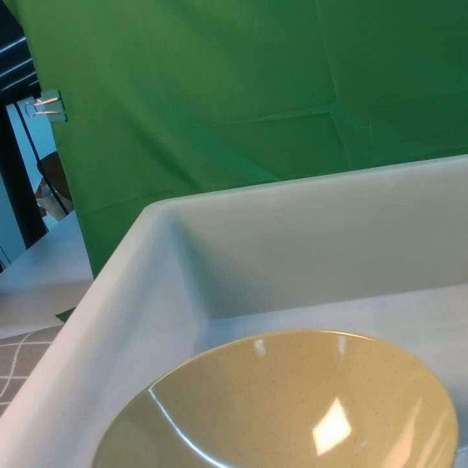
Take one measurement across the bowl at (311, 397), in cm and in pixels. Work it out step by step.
Real size ≈ 21.6 cm
Edge pixels: (132, 399), (450, 399)
Size in pixels = 450 - 132 = 318 px
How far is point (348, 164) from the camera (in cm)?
68.6
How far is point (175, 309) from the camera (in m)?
0.61
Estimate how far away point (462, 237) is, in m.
0.67
